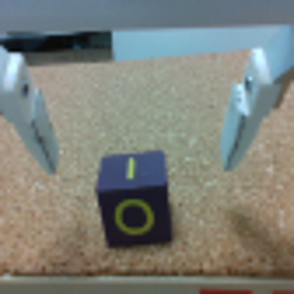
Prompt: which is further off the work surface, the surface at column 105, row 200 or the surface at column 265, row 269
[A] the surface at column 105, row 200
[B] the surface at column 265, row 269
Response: A

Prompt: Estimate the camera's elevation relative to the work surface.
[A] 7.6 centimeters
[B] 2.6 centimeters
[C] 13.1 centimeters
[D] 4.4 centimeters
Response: C

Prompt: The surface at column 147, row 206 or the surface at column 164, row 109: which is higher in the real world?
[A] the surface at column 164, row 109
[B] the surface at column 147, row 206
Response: B

